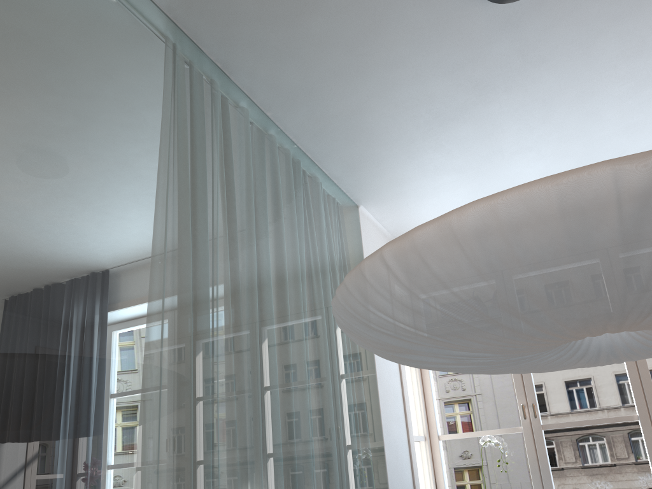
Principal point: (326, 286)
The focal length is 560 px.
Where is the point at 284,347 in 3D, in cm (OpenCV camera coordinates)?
(-17, 25, 231)

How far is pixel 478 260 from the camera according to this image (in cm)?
107

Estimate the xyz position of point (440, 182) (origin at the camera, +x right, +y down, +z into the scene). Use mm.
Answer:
(688, -625, 3372)

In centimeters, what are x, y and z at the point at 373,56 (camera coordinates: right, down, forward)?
(19, -94, 230)

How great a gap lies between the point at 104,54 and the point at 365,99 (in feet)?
4.06

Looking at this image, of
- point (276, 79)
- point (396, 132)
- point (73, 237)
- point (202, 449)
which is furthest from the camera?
point (396, 132)

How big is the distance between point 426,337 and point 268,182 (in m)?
1.35

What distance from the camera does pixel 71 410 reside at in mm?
1304

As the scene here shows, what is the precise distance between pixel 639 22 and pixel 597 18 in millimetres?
192

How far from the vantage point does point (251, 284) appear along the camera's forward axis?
7.12 ft

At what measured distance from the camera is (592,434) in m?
53.1

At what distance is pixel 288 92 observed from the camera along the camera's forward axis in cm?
247

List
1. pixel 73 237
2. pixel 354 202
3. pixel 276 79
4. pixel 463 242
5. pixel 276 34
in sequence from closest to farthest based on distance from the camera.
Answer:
pixel 463 242
pixel 73 237
pixel 276 34
pixel 276 79
pixel 354 202

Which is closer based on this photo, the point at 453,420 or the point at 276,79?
the point at 276,79

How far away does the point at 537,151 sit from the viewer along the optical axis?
3.12m

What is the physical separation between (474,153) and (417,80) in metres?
0.76

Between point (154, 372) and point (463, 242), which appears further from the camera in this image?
point (154, 372)

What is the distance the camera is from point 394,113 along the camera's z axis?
268cm

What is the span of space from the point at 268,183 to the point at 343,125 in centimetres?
54

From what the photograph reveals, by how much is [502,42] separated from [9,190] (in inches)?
75.4

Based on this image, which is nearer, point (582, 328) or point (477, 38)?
point (582, 328)

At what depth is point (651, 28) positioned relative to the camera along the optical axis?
2.28 meters

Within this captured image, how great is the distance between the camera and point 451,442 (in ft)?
196
